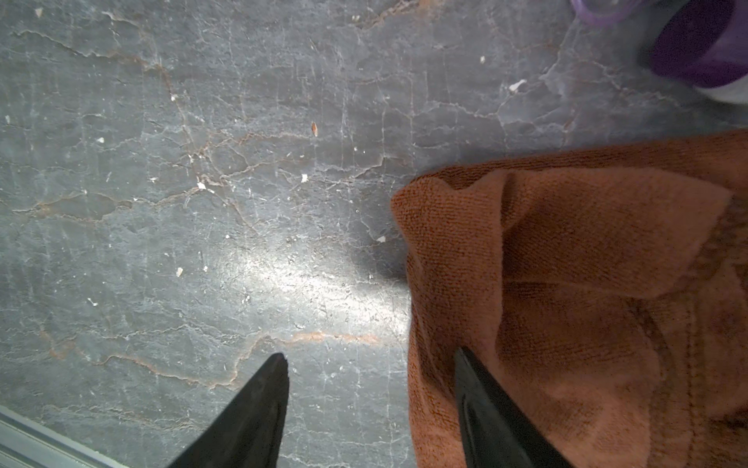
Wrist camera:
What tool-frame translation puts the tip on the brown cloth at (577, 257), in inches? Answer: right 2.9 inches, up 1.5 inches, forward 0.7 inches
